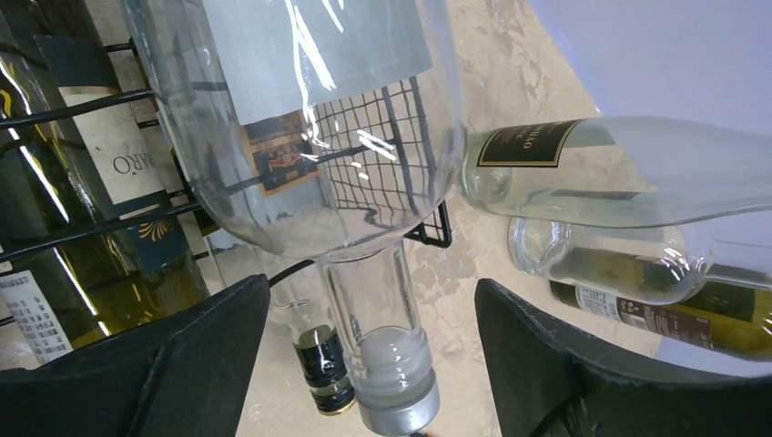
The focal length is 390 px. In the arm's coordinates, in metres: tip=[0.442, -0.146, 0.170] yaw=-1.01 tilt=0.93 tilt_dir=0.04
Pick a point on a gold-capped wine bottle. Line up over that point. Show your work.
Gold-capped wine bottle: pixel (719, 320)
Where the gripper would land: (371, 285)
Error right in the image ~ 0.343 m
Error up in the image ~ -0.071 m
Image right, in the arm's axes = (cos(yaw), sin(yaw)) = (cos(-1.01), sin(-1.01)) = (0.532, -0.847)
Image up, in the arm's axes = (-sin(yaw), cos(yaw)) = (0.847, 0.532)
Move = error right * image right + error up * image up = 0.343 * (0.532, -0.847) + (-0.071) * (0.847, 0.532) = (0.122, -0.328) m
Target = tip + move = (0.442, -0.146) + (0.122, -0.328) = (0.564, -0.474) m
Length of the move = sqrt(0.122**2 + (-0.328)**2) = 0.350 m
Lined up before moving (within 0.02 m)? 0.350 >= 0.02, so no
